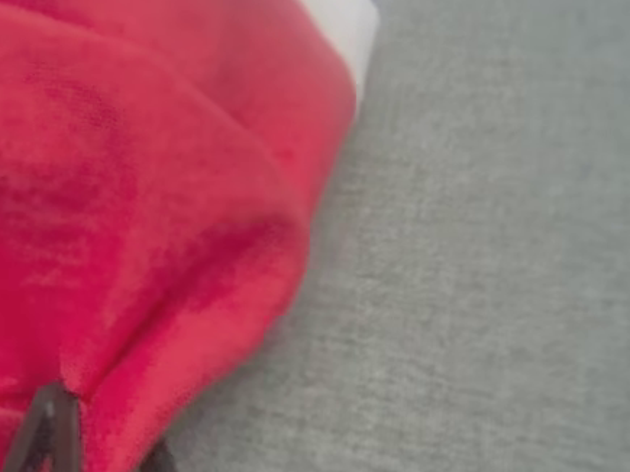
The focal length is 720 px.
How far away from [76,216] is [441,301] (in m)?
0.055

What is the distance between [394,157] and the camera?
137 mm

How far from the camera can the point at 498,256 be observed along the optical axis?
12.2 cm

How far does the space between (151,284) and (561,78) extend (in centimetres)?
9.4

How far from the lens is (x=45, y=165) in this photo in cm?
9.0

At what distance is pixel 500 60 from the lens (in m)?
0.158

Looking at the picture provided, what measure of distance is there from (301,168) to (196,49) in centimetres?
2.4

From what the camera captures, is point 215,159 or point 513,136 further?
point 513,136

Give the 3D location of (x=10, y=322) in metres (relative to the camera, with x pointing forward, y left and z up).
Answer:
(0.090, 0.040, -0.011)

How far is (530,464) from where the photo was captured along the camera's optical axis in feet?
0.325

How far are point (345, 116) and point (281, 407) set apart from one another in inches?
1.96

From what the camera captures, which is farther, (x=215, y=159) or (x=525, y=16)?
(x=525, y=16)

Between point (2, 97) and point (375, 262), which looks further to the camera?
point (375, 262)

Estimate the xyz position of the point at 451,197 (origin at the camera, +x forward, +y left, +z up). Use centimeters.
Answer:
(13.1, -2.1, 0.6)

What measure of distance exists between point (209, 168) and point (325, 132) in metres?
0.030

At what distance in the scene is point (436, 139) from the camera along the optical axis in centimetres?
14.1

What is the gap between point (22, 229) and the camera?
9.0 cm

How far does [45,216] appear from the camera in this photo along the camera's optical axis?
90 millimetres

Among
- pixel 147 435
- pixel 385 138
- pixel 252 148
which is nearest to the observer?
pixel 147 435

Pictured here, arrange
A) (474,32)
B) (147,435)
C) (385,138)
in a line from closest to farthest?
(147,435), (385,138), (474,32)

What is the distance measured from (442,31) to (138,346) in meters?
0.103

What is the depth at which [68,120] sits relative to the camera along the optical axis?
91 mm

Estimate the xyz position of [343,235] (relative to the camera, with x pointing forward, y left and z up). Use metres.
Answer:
(0.124, -0.004, 0.000)
